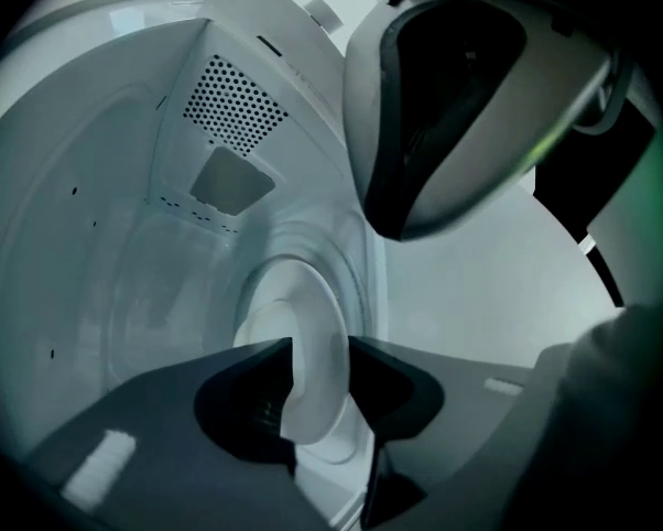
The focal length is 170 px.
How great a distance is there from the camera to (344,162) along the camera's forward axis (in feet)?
0.46

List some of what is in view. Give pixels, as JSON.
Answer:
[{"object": "white bowl", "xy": [313, 310]}]

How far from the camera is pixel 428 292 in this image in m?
0.15

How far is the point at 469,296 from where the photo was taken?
0.428 feet

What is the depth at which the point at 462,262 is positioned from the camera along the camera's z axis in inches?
5.58

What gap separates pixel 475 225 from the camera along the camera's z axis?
140 mm
